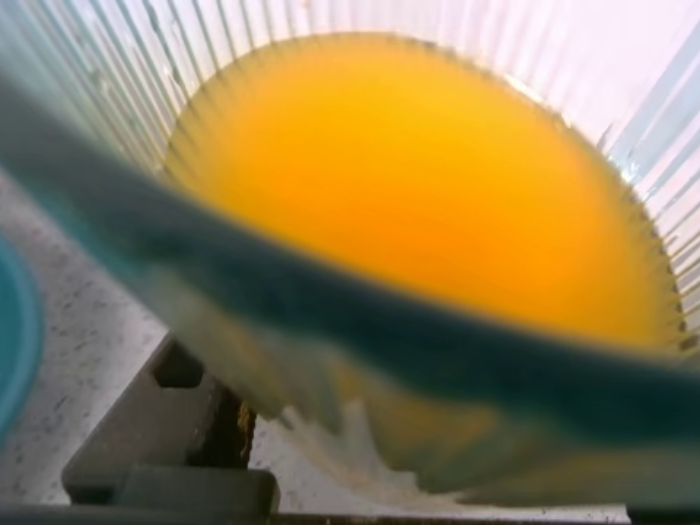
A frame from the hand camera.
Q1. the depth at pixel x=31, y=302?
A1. 15.7 centimeters

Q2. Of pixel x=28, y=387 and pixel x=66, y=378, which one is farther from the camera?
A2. pixel x=66, y=378

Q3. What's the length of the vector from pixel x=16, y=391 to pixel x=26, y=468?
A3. 8.1 centimeters

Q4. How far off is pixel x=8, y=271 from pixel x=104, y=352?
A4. 8.7 centimeters

